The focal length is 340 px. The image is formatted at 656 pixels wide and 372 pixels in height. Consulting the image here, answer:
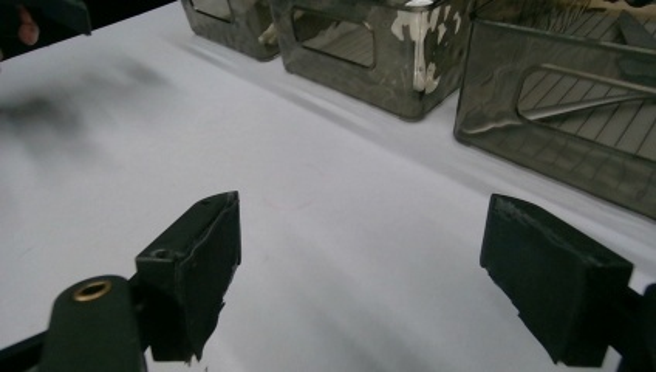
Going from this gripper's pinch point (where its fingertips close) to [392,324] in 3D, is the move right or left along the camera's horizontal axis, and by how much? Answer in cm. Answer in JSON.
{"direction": "right", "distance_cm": 1.9}

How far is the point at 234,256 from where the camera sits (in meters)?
0.089

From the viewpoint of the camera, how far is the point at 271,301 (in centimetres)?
15.9

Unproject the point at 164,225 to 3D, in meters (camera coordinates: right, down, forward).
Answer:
(-0.097, 0.023, 0.201)

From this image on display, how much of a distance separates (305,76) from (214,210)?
0.235m

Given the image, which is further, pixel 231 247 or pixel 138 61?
pixel 138 61

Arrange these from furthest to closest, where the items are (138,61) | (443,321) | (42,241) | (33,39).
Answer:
(138,61) > (33,39) > (42,241) > (443,321)

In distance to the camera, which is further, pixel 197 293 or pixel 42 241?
pixel 42 241

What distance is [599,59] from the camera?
137 millimetres

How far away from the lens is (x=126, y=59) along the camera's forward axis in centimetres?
38.4

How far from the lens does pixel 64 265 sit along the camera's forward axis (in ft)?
0.623

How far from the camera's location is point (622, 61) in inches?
5.20

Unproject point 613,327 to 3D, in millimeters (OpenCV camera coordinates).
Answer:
(54, 27, 63)

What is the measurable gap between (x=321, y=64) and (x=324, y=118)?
1.87 inches

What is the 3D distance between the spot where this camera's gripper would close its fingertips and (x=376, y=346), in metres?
0.064

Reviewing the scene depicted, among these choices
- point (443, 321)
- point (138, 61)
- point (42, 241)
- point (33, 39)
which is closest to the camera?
point (443, 321)

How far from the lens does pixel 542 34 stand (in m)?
0.146

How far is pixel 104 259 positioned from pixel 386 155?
6.98 inches

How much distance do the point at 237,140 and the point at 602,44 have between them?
0.212 m

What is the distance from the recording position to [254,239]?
18.5 cm

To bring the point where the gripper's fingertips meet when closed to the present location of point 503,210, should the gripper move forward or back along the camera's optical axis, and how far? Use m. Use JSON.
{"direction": "back", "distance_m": 0.024}

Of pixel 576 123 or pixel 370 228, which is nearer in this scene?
pixel 370 228

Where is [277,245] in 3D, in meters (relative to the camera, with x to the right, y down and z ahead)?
(-0.026, 0.031, 0.180)

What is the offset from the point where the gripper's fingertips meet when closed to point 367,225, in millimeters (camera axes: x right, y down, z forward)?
(13, 12, 68)

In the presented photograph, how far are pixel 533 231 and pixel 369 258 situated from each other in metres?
0.097

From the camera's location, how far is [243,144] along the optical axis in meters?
0.244

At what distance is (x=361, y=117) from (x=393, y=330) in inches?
6.08
